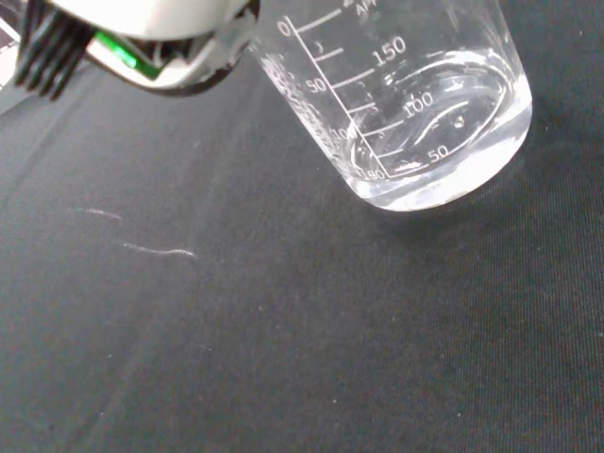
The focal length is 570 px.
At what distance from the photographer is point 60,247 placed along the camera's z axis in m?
0.312

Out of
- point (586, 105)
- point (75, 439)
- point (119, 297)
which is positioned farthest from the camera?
point (119, 297)

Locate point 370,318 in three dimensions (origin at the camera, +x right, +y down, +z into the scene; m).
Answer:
(0.019, 0.026, 0.166)

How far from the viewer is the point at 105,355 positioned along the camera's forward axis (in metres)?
0.226

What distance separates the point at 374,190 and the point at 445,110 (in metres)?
0.034

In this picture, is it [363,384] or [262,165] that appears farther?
[262,165]

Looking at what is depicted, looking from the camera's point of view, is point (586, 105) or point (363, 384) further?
point (586, 105)

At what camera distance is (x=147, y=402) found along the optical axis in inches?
7.68

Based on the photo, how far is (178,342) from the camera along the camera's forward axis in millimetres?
206

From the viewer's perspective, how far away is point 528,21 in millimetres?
215

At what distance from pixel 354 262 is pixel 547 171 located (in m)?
0.063

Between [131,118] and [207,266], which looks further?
[131,118]

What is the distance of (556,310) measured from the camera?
13.8 centimetres

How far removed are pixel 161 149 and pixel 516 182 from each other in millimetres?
211

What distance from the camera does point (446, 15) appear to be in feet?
0.490

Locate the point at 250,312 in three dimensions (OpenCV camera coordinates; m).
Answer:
(-0.018, 0.029, 0.195)

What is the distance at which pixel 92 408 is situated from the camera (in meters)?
0.209

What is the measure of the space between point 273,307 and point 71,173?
0.242 metres

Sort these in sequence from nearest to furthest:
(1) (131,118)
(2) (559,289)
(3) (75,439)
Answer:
(2) (559,289) → (3) (75,439) → (1) (131,118)

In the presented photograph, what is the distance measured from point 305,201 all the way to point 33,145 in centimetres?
33.0

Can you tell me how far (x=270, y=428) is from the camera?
16.0cm

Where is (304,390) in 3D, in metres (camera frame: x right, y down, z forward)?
(0.000, 0.046, 0.162)

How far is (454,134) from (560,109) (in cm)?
3.9
